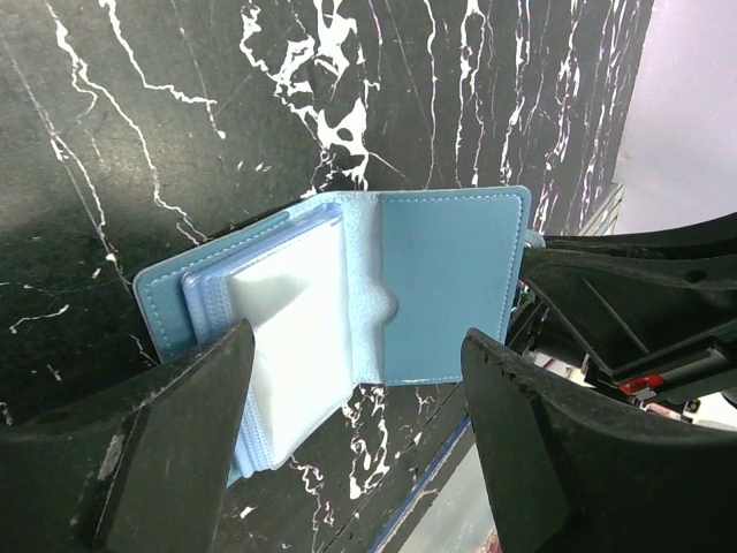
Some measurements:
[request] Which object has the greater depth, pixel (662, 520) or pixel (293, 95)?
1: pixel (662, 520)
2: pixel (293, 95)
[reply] 2
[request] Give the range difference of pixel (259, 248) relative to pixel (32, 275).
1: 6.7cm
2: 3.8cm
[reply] 2
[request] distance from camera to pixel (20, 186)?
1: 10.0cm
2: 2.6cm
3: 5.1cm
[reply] 1
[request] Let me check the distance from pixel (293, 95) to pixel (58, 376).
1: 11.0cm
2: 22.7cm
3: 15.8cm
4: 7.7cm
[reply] 1
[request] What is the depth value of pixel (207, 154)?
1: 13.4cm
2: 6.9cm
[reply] 1
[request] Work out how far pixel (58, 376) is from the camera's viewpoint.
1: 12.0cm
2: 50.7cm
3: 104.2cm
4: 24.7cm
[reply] 1
